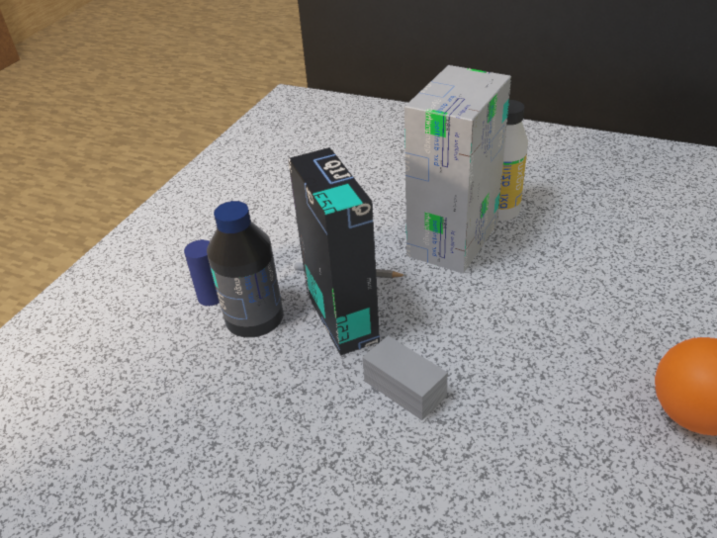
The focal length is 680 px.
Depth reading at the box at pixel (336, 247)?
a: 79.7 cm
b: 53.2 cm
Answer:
b
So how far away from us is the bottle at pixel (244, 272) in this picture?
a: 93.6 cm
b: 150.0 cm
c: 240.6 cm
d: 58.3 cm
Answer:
d
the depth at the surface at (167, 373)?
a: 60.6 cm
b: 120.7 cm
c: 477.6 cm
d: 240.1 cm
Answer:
a
